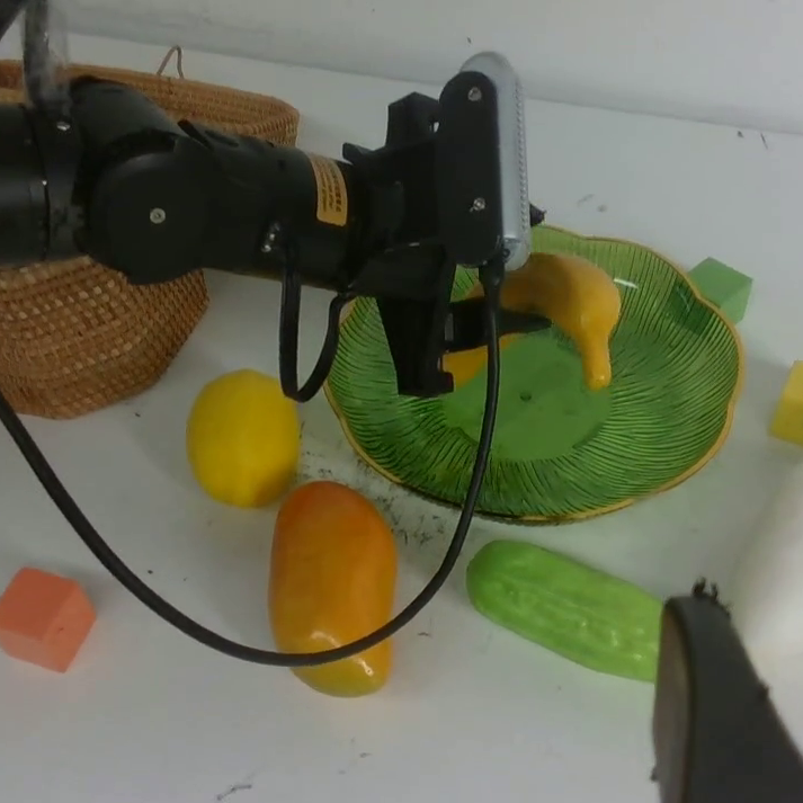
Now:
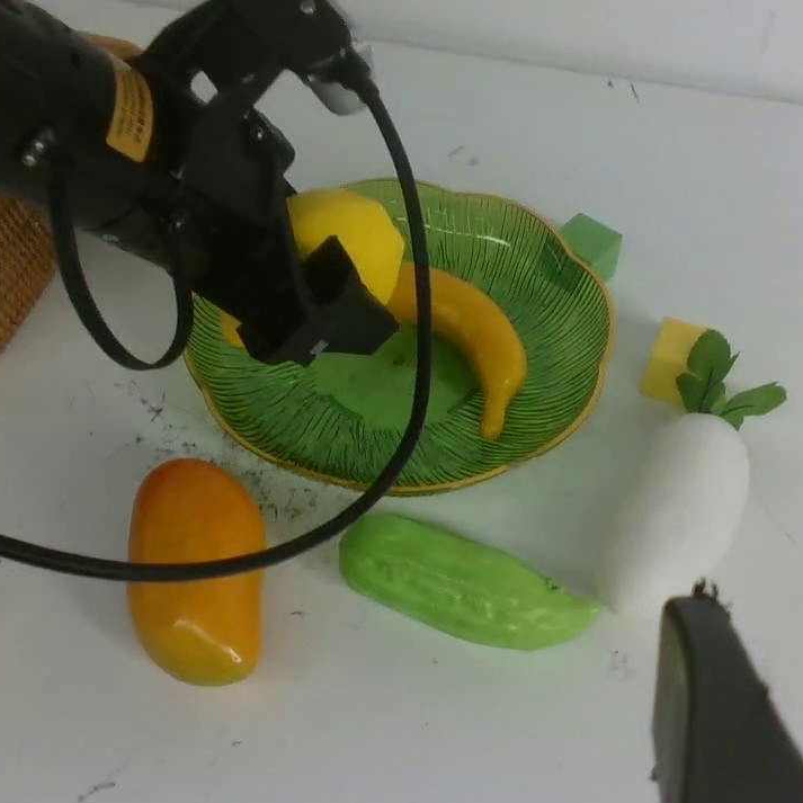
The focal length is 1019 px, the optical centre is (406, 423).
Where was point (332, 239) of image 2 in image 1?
moved
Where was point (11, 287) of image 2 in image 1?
[168, 321]
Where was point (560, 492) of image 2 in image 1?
[686, 529]
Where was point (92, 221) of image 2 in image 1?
moved
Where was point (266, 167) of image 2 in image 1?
moved
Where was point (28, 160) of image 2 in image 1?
moved
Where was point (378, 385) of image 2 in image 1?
[506, 419]
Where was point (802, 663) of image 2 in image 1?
out of view
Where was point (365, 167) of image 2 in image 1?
hidden
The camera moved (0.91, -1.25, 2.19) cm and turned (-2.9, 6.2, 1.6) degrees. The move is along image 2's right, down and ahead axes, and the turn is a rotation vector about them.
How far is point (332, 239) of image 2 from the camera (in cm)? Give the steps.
Match in image 1: it moved, so can't triangulate
Depth by eye ≈ 38.7 cm
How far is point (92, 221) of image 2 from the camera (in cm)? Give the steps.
Match in image 1: it moved, so can't triangulate
Depth by eye ≈ 34.1 cm
